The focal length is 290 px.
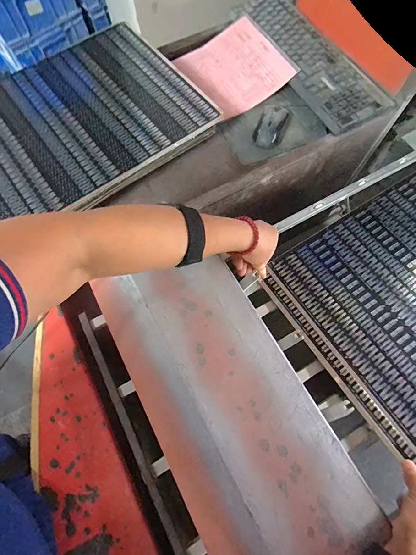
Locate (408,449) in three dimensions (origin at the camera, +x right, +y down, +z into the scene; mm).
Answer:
(256, 219, 377)

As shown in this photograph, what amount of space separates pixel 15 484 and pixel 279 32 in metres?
0.954

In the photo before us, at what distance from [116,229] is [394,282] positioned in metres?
0.436

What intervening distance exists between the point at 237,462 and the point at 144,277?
260 millimetres

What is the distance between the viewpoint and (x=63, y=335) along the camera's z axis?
0.447 meters

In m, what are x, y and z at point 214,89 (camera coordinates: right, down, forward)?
(0.014, -0.420, 0.632)

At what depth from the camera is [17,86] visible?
20.79 inches

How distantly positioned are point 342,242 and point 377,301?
0.111m

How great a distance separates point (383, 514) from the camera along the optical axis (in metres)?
0.324

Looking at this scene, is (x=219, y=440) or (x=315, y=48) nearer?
(x=219, y=440)

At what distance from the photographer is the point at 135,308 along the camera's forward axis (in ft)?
1.341

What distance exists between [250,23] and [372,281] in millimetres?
639

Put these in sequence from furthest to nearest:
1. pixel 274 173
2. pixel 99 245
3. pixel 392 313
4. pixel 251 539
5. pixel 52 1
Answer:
pixel 52 1 > pixel 274 173 > pixel 392 313 > pixel 251 539 > pixel 99 245

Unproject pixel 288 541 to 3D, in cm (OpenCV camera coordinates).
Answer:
(8.4, 27.6, 31.1)

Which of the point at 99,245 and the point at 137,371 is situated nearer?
the point at 99,245

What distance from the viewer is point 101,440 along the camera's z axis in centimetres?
39.9

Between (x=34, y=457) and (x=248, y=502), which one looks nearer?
(x=248, y=502)

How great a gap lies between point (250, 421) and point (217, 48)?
76.9cm

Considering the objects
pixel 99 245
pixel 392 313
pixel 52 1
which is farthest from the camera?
pixel 52 1

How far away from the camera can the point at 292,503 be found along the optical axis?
0.325 metres

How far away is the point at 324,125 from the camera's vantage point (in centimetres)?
57.1

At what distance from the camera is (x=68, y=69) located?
0.537m

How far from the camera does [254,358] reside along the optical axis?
37.8 cm
